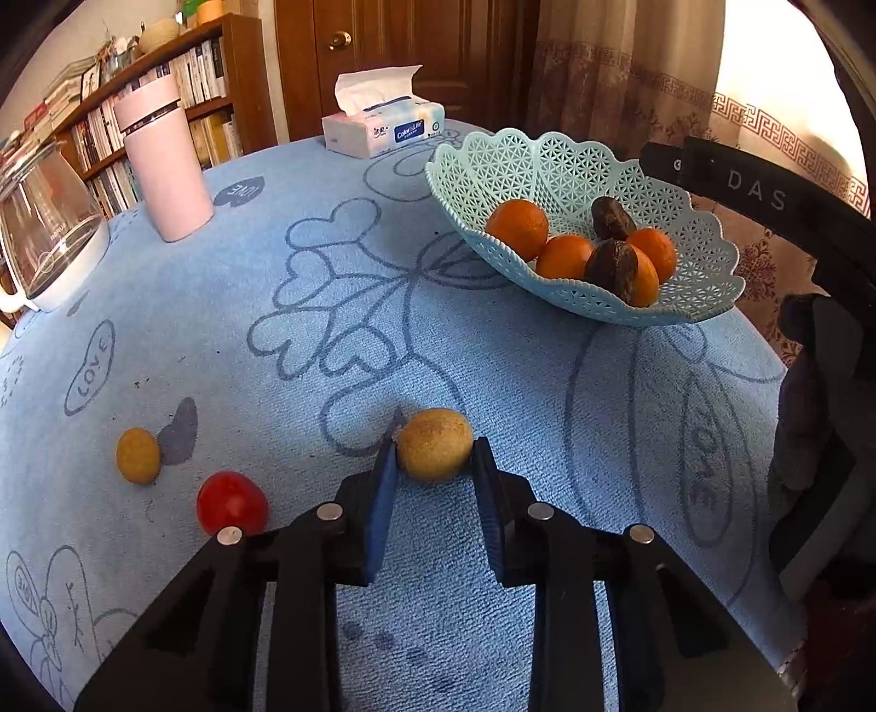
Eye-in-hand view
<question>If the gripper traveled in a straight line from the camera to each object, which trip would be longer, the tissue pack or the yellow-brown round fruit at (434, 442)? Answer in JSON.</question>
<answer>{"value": "the tissue pack"}</answer>
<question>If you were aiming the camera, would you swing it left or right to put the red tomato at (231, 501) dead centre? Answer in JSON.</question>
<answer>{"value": "left"}</answer>
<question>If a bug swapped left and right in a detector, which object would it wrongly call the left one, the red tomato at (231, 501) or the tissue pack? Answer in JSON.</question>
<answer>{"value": "the tissue pack"}</answer>
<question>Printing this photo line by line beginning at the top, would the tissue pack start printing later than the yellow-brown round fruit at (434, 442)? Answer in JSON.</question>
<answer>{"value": "no"}</answer>
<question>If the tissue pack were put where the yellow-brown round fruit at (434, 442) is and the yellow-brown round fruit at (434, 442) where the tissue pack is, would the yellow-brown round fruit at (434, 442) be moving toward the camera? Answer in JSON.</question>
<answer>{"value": "no"}</answer>
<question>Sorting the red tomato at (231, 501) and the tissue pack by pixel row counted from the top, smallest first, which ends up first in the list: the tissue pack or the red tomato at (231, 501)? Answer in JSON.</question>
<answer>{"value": "the tissue pack"}</answer>
